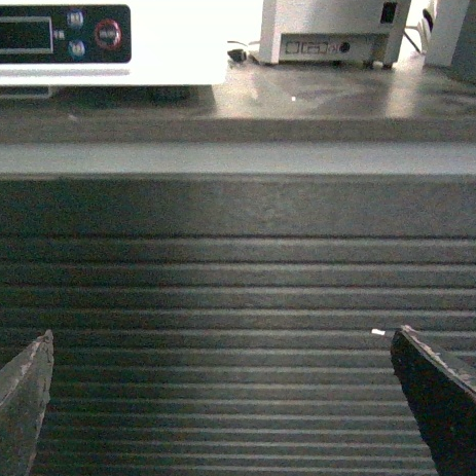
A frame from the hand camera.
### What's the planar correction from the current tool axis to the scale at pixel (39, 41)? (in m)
0.113m to the left / 0.054m up.

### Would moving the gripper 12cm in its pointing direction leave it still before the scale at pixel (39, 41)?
Yes.

